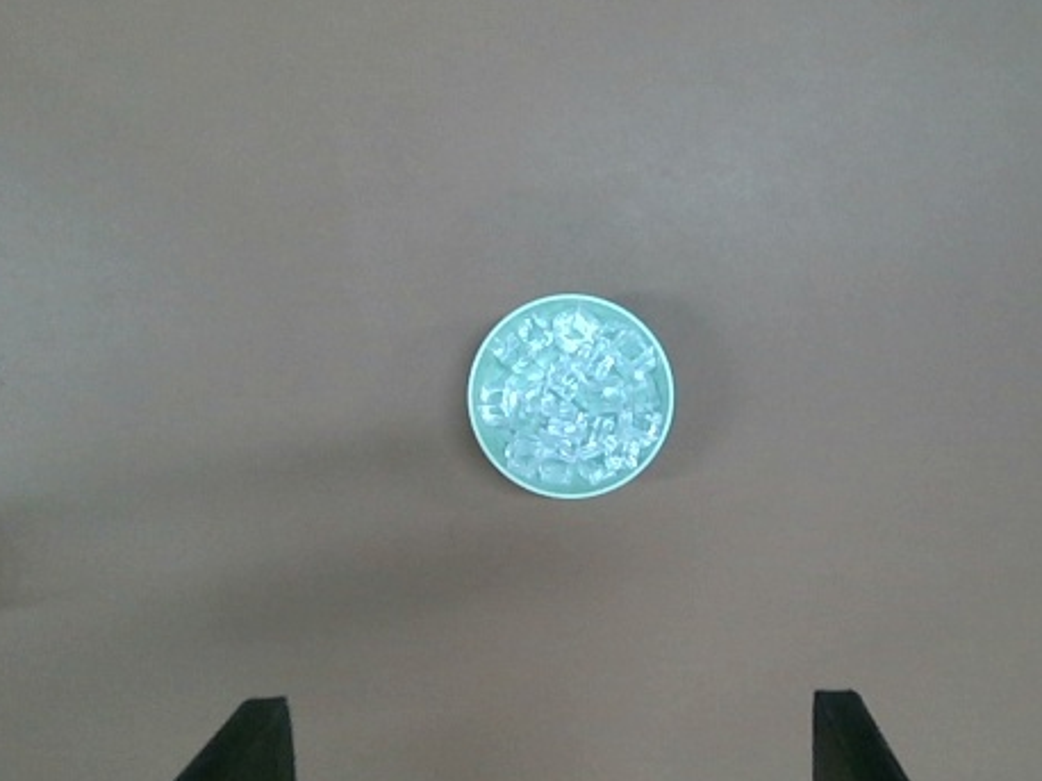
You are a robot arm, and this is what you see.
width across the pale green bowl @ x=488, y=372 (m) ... 0.135
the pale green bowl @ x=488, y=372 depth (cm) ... 58.0
